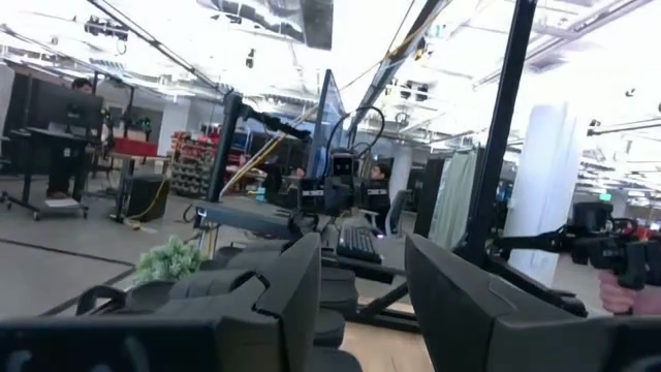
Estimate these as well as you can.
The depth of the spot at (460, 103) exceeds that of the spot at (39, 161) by 1.12 m.
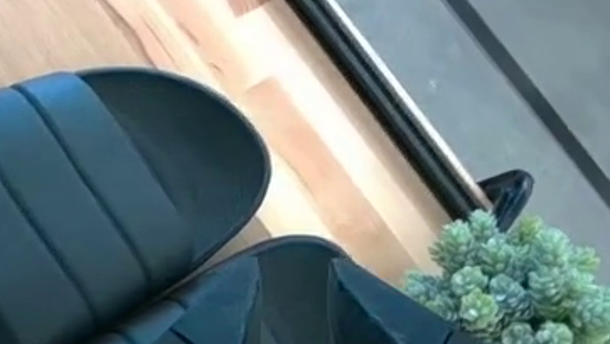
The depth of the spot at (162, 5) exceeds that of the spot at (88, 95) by 0.24 m.
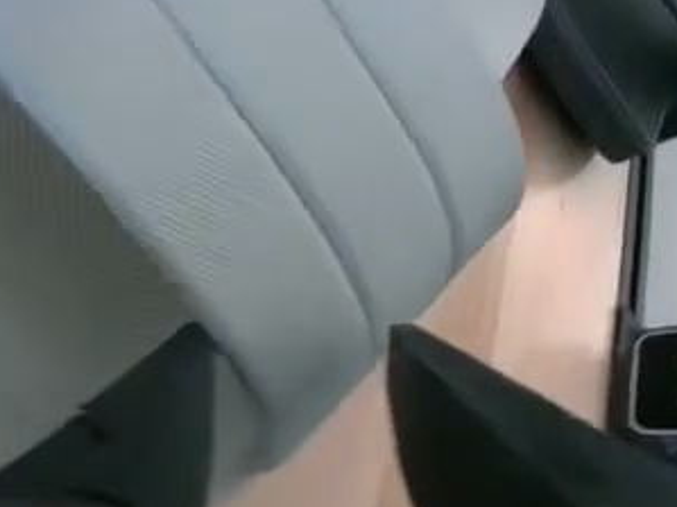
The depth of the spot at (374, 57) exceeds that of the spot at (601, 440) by 0.04 m.
